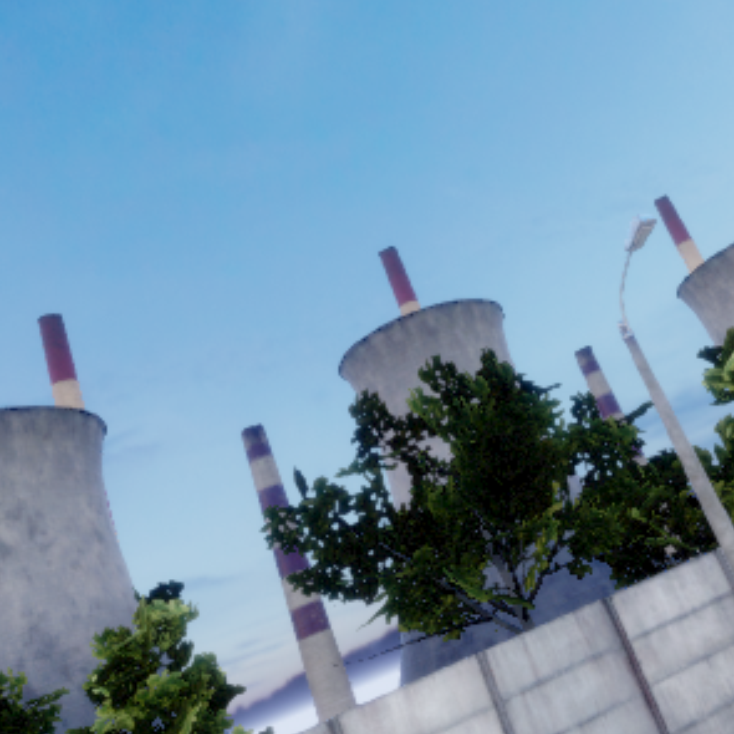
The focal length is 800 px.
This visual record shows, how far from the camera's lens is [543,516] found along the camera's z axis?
18.2 m

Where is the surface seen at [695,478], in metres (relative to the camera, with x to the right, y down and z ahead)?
(6.90, 2.36, 15.76)

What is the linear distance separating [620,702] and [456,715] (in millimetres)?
3293

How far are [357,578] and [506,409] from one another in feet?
19.1

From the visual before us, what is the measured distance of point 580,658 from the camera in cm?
1537

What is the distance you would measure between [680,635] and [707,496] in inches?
115

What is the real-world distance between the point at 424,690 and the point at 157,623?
7494mm

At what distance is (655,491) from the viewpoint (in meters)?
19.5

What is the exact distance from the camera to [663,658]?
15529 mm

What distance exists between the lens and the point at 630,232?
51.5 ft

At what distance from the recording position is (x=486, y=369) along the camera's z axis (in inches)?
803

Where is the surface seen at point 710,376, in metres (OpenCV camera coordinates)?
(10.03, 0.34, 21.77)

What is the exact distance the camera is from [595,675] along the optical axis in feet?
50.1

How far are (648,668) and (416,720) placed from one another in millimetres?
4754

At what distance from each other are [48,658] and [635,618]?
257 feet

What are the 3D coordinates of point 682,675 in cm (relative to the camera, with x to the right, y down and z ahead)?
(644, 624, 1545)

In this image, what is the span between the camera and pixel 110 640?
63.2 ft

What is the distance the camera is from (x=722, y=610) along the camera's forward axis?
633 inches
